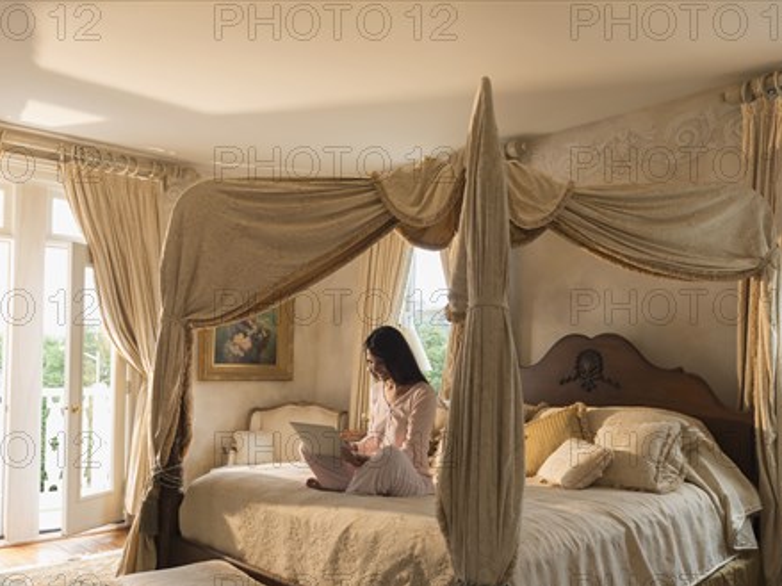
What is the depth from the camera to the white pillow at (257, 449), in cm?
593.4
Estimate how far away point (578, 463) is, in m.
3.430
